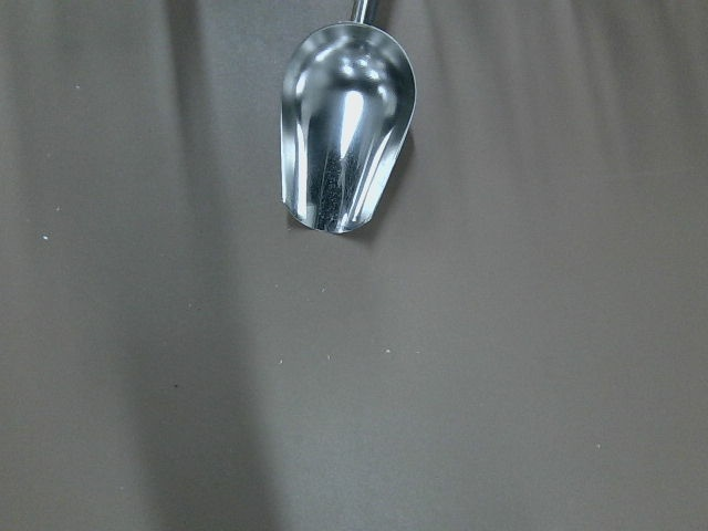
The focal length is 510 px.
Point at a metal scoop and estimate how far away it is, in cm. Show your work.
Position in the image: (350, 82)
Edge pixels: (281, 111), (409, 120)
Apparent span = √((409 - 281)² + (120 - 111)²) = 128 px
Physical span ≈ 9.3 cm
Depth = focal length · physical span / apparent span = 510 · 9.3 / 128 = 37.1 cm
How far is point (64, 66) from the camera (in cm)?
39.3
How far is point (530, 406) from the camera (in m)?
0.396
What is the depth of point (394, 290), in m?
0.396
